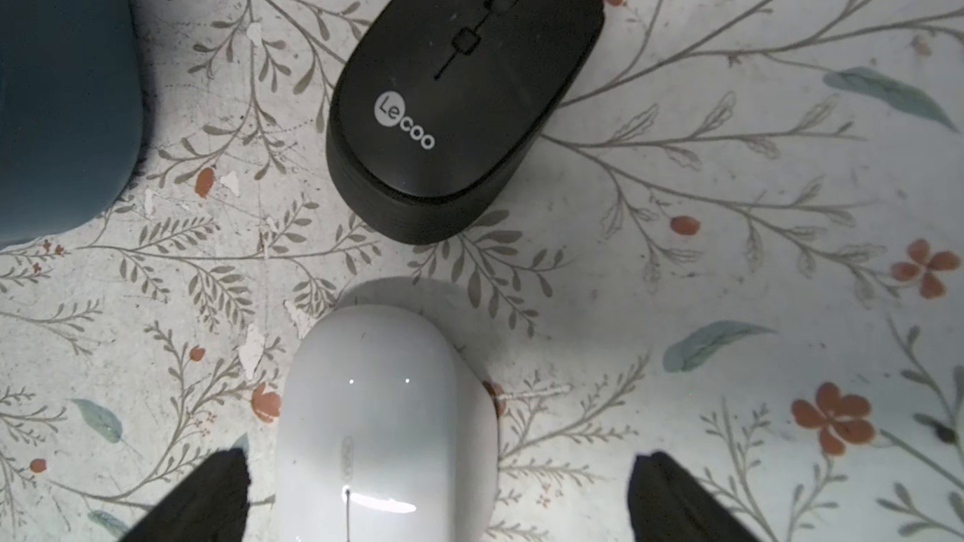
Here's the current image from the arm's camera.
| the black mouse at pixel <465, 63> left-right offset from the fingertips | 0.5 centimeters right |
| the black mouse at pixel <465, 63> z distance from camera | 13.0 centimeters |
| wrist image vertical delta from the tool axis to the black mouse at pixel <465, 63> | 6.3 centimeters up |
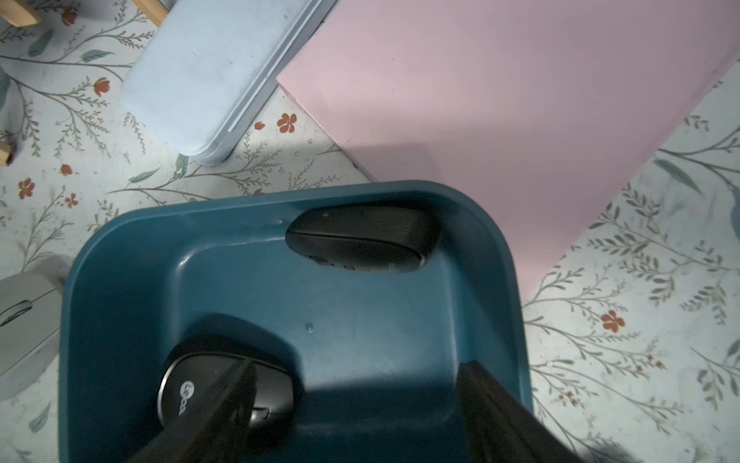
| the pink folder left-right offset from the fingertips | 11.8 centimeters right |
| the pink folder z distance from camera | 19.2 centimeters |
| wrist image vertical delta from the tool axis to the pink folder | 7.9 centimeters up |
